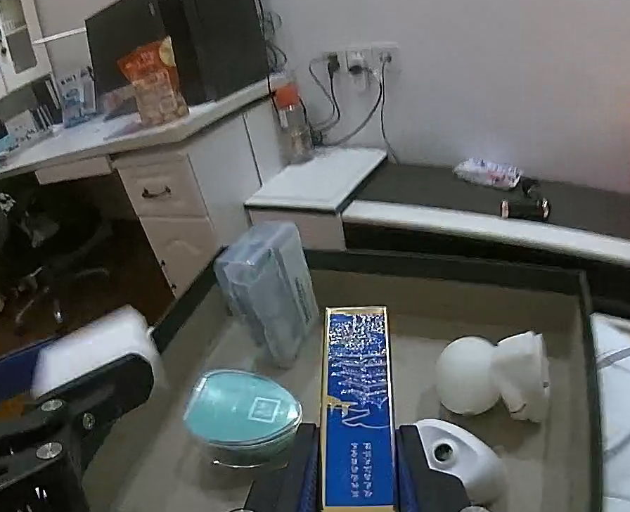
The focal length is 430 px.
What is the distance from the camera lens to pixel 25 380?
6.10 inches

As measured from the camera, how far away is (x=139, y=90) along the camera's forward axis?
3.360 ft

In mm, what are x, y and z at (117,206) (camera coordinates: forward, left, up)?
(2284, 1121, 315)

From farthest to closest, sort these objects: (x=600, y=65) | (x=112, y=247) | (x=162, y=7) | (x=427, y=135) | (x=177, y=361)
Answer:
(x=112, y=247) > (x=427, y=135) > (x=162, y=7) > (x=600, y=65) > (x=177, y=361)

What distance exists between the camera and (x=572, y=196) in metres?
1.032

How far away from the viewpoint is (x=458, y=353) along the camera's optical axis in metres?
0.230

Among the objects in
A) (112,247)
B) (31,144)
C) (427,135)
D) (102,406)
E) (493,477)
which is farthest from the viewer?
(112,247)

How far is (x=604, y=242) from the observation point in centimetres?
84.3

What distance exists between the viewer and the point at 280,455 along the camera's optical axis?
0.237 metres

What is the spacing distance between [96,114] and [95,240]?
24.01 inches

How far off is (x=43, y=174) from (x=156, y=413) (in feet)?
4.881

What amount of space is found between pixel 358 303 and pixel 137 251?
199.0 centimetres

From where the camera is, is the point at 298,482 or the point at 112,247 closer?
the point at 298,482

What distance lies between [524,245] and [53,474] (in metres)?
0.994

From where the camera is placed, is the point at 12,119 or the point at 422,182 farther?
the point at 12,119

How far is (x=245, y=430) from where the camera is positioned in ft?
0.730

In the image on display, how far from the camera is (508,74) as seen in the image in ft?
3.433

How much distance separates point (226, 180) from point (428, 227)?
55.6 cm

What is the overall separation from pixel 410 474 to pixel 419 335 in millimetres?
222

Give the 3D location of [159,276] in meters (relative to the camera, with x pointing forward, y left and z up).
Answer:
(1.832, 0.684, -0.073)

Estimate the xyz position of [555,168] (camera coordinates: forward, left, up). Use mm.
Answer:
(1115, -689, 282)

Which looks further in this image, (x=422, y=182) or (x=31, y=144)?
(x=31, y=144)

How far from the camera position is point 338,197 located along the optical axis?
1.149 metres
